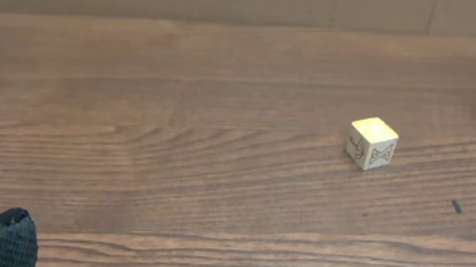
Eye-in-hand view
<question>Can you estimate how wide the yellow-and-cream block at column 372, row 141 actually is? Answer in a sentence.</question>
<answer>Edge to edge, the yellow-and-cream block at column 372, row 141 spans 40 millimeters.</answer>
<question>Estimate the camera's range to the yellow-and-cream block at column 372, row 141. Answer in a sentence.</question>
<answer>The camera sees the yellow-and-cream block at column 372, row 141 at a depth of 357 millimeters.</answer>
